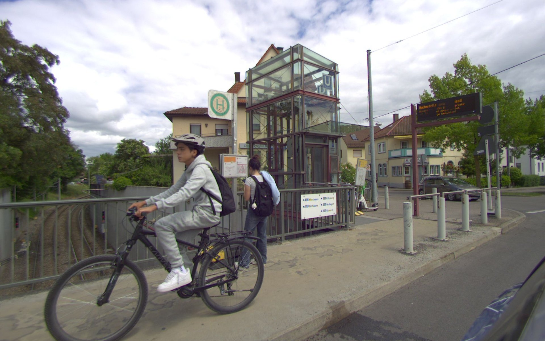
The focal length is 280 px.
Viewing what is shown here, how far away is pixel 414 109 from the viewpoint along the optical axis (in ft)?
29.8

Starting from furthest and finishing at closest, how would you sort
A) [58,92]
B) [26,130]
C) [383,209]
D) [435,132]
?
[58,92]
[26,130]
[435,132]
[383,209]

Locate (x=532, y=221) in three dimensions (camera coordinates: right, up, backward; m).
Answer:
(7.90, -1.57, -8.43)

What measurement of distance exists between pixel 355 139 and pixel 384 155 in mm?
13337

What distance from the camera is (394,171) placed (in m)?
38.3

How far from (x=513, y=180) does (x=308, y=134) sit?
4992 centimetres

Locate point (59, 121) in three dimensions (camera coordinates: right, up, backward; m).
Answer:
(-19.78, 4.19, -26.60)

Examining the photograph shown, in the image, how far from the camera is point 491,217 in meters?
8.43

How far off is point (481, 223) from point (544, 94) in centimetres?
2784

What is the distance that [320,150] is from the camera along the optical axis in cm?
978

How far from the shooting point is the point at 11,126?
26.4 metres

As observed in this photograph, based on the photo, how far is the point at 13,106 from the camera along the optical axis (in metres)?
23.7

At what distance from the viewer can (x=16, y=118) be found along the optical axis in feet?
76.2

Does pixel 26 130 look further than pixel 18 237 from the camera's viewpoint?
No

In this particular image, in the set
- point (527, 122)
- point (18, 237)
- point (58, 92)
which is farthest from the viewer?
point (18, 237)

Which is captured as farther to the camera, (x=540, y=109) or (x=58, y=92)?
(x=58, y=92)

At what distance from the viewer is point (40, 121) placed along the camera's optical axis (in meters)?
24.8

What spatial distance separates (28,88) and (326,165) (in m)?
28.8

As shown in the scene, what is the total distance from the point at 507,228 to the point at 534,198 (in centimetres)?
1418

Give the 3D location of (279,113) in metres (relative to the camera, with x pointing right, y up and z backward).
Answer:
(0.38, 1.80, -9.75)

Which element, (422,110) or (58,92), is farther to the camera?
(58,92)

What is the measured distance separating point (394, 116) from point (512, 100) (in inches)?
790

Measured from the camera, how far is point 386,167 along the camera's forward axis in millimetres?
40546
